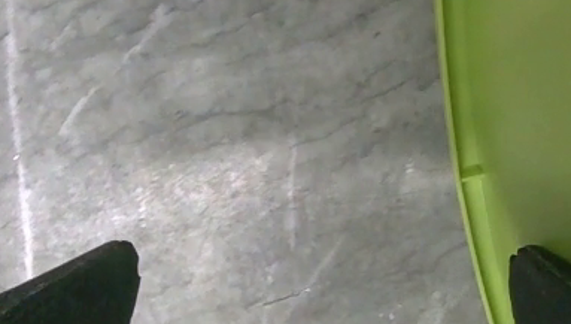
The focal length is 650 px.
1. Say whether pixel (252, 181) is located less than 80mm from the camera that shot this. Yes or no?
No
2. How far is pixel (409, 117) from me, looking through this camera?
175mm
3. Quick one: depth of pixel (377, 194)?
185mm
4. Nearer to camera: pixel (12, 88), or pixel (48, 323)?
Pixel (48, 323)
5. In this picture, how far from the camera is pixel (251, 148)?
181mm
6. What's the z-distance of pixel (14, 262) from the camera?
200mm
